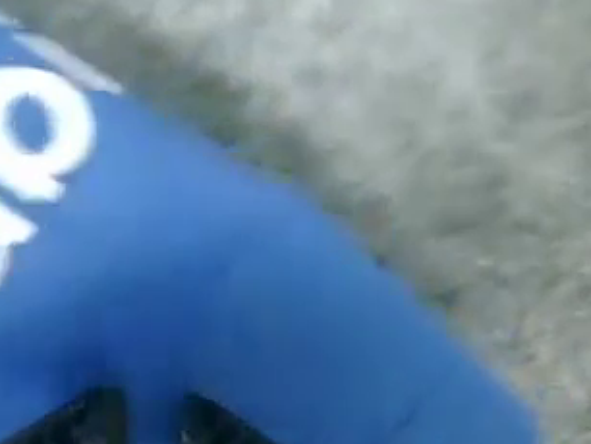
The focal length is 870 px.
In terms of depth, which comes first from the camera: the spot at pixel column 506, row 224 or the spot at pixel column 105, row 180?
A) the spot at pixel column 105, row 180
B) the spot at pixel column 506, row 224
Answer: A) the spot at pixel column 105, row 180
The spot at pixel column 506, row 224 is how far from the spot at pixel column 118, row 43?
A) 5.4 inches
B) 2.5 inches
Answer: B) 2.5 inches
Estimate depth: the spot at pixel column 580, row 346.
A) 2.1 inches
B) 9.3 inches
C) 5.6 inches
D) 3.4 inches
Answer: C) 5.6 inches
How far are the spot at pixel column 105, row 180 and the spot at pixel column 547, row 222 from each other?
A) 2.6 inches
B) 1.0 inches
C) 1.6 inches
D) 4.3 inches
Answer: A) 2.6 inches
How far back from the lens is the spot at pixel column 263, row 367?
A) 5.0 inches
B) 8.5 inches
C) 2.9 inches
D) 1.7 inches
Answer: A) 5.0 inches
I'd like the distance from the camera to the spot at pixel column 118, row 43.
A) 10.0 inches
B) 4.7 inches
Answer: B) 4.7 inches
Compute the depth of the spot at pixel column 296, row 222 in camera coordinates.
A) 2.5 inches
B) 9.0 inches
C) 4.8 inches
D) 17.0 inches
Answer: C) 4.8 inches
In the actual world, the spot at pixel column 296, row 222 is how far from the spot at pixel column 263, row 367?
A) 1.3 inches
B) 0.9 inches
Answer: B) 0.9 inches
